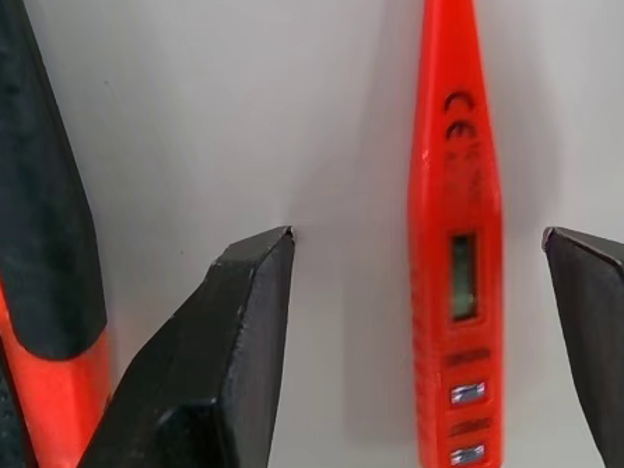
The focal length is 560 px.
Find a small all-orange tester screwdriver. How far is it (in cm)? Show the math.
Pixel: (456, 243)
Opposite edges: (410, 183), (498, 182)
Size in pixels = √((498 - 410)² + (183 - 182)²) = 88 px
Physical size ≈ 1.6 cm
Distance = focal length · physical size / size in pixels = 560 · 1.6 / 88 = 10.2 cm
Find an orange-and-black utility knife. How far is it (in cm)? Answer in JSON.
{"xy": [0, 231], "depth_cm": 8.4}
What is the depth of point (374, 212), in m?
0.10
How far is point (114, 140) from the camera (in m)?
0.10
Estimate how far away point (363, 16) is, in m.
0.10
